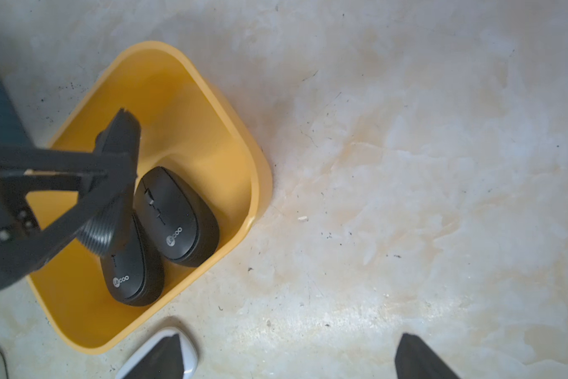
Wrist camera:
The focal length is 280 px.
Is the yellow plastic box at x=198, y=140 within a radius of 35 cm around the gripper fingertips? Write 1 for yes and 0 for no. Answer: 1
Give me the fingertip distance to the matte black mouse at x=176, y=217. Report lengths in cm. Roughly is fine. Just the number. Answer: 18
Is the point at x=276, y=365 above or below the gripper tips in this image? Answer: below
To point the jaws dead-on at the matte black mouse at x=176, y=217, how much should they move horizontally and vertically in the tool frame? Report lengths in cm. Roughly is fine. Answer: 10 to the left, 5 down
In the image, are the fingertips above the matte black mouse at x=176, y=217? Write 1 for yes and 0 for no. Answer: 0
